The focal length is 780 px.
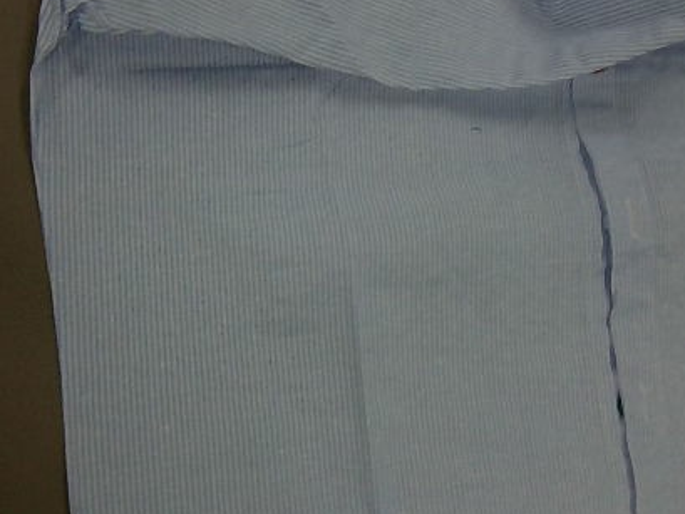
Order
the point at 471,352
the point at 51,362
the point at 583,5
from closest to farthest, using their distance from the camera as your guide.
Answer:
the point at 51,362 < the point at 471,352 < the point at 583,5

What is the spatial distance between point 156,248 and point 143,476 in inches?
3.02

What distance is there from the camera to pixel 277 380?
0.276 meters

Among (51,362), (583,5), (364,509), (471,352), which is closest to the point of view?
(51,362)

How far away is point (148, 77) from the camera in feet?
0.906

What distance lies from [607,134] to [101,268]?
0.701 ft

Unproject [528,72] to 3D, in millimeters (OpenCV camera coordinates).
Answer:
(77, -77, 324)

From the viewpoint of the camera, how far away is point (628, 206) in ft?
1.077

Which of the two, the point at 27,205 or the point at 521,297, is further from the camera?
the point at 521,297

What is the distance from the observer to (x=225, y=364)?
0.892ft

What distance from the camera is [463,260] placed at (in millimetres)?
304

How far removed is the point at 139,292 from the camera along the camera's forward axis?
0.267m

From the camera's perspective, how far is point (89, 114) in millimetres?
269

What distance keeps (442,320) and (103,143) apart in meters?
0.140

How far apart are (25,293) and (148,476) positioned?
7.3cm

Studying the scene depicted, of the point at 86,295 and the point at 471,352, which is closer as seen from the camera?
the point at 86,295

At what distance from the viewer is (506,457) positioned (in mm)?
298

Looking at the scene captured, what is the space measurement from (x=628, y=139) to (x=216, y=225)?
182mm

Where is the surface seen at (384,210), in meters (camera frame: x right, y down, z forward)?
(0.016, -0.018, 0.297)

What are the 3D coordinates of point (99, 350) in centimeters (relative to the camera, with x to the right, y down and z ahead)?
(-8.1, 3.1, 26.1)

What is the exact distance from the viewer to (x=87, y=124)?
268mm
